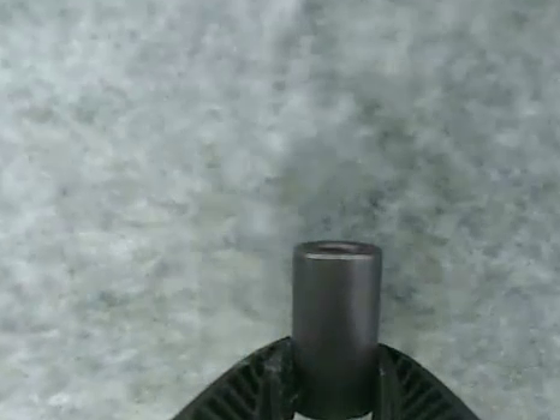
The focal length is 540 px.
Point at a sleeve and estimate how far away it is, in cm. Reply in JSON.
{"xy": [335, 325], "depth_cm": 11.2}
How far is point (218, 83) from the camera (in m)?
0.12
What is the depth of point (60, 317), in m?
0.13
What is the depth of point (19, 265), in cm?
12.8
